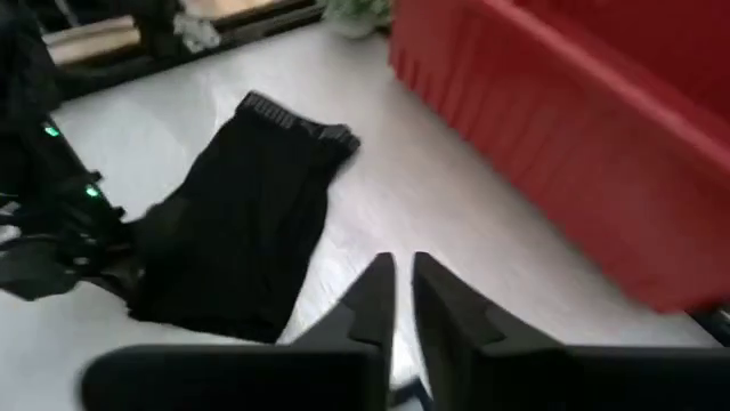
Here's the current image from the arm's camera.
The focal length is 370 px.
Does the spot at (702, 199) sit beyond the 0.5 m mark from the camera?
A: Yes
B: No
B
If you measured from the camera, would the spot at (282, 144) or the spot at (226, 77) be closer?
A: the spot at (282, 144)
B: the spot at (226, 77)
A
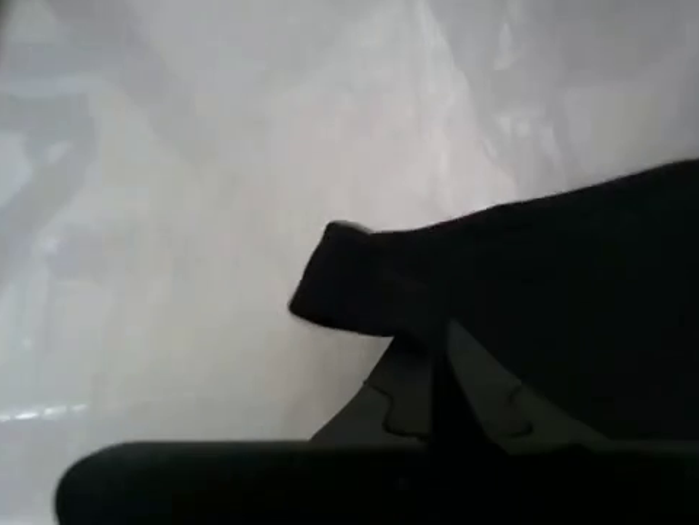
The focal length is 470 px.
Does the spot at (455, 83) sit beyond the 0.15 m mark from the camera?
A: No
B: Yes
B
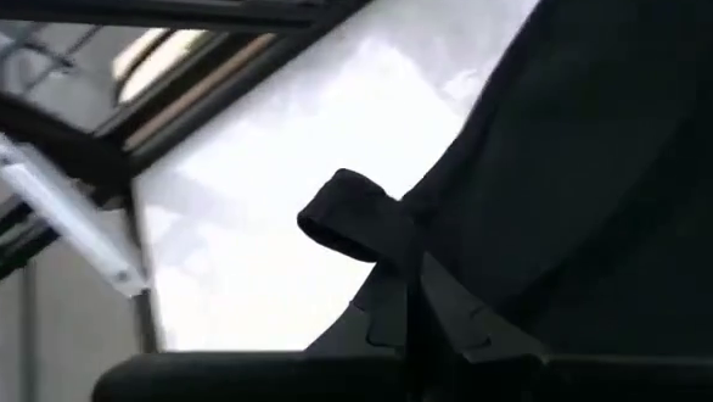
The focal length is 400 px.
Does the spot at (381, 366) sit beyond the 0.01 m mark from the camera?
A: Yes
B: No
A
